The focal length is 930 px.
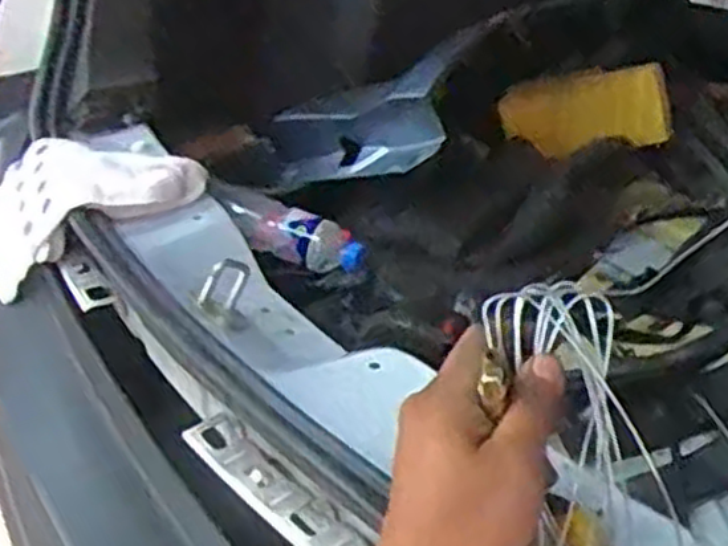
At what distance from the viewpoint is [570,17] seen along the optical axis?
1.18 metres

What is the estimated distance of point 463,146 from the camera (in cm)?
116.4

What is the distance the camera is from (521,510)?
0.42 meters

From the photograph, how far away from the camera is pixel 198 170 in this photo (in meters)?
0.87

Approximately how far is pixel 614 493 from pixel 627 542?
0.085ft

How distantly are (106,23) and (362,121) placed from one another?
12.96 inches

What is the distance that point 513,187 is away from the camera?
1.18 metres

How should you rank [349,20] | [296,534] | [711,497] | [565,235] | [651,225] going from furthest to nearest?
1. [349,20]
2. [565,235]
3. [651,225]
4. [711,497]
5. [296,534]

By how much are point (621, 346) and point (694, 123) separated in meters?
0.48

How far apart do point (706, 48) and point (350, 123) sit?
0.50 meters

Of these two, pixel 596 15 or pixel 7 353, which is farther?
pixel 596 15

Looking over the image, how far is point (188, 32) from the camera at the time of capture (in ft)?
3.90

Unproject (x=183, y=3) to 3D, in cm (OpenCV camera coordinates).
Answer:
(-22.2, -33.2, 116.0)

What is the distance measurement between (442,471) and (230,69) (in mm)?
914

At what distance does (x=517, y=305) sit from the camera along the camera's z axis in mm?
481

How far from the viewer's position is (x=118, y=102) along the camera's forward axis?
45.85 inches

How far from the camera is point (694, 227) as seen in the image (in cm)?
111.0

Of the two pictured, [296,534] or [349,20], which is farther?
[349,20]

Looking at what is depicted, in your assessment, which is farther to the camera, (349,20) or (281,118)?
(349,20)

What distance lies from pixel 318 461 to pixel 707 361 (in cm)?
50.8

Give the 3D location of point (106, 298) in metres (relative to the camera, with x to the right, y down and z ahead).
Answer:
(-0.214, 0.022, 0.789)

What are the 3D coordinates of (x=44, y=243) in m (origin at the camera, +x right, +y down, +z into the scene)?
(-0.280, -0.026, 0.832)

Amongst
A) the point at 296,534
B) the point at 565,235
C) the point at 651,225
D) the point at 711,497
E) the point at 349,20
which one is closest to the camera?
the point at 296,534
